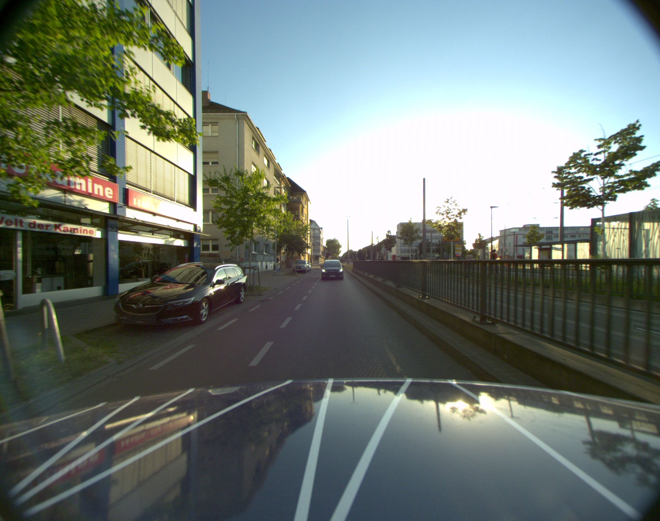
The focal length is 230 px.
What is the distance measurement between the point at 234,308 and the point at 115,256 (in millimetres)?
5284

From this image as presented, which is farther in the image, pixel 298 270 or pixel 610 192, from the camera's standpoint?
pixel 298 270

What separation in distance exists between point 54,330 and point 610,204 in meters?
16.1

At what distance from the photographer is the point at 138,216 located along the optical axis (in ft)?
32.3

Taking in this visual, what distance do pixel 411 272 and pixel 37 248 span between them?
15.2m

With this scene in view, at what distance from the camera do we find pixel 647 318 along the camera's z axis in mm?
5500

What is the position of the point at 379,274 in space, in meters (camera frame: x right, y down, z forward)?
(2.51, 0.60, 12.03)

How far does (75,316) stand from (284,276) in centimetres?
1595

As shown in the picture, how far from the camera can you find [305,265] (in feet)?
92.8

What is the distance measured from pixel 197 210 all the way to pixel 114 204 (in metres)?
5.32

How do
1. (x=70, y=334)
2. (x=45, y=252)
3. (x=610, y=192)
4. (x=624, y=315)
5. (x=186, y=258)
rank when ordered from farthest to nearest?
(x=186, y=258), (x=45, y=252), (x=610, y=192), (x=624, y=315), (x=70, y=334)

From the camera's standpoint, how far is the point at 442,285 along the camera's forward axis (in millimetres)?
5078

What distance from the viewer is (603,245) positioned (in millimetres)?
7826

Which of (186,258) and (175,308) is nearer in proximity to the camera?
(175,308)

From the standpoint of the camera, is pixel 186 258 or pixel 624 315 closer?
pixel 624 315

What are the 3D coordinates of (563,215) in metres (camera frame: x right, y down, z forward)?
(23.79, -4.92, 23.78)

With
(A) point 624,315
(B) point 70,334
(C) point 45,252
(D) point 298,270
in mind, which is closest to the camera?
(B) point 70,334

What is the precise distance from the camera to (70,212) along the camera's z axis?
21.8 feet

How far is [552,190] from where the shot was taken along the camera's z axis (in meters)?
8.52

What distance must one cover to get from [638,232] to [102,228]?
19293mm

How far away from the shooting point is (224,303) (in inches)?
340

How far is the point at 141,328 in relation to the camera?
4.90 metres

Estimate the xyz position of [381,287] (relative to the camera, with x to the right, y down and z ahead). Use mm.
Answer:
(2308, 1149, 10745)
